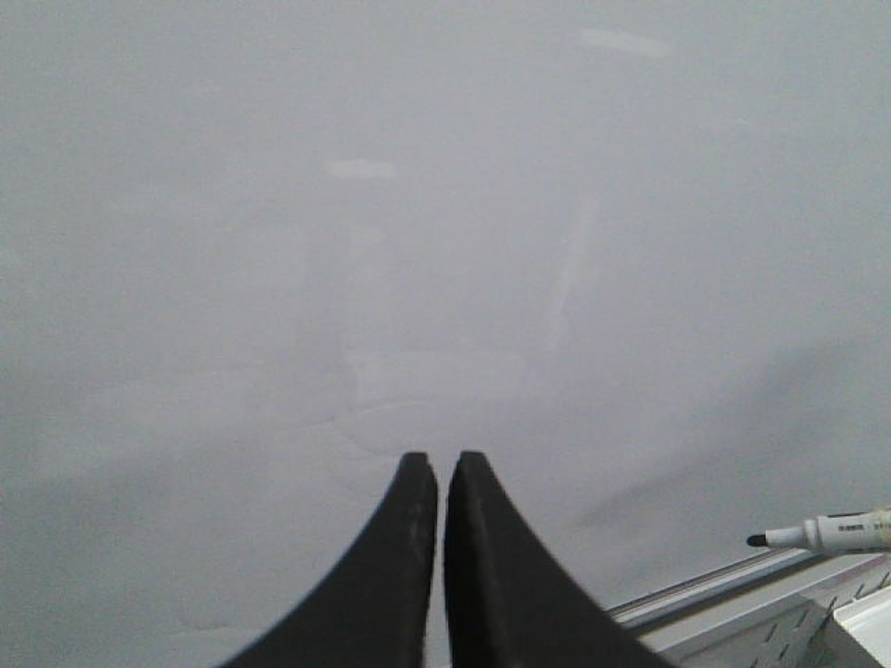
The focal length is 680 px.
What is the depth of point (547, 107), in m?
0.22
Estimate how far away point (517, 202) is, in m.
0.23
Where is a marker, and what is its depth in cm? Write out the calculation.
Position in the image: (852, 532)
Opposite edges: (818, 516), (820, 553)
Span in pixels = √((820 - 818)² + (553 - 516)²) = 37 px
Actual span ≈ 1.4 cm
Distance from the camera = focal length · actual span / span in pixels = 680 · 1.4 / 37 = 25.7 cm
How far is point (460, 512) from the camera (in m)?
0.09
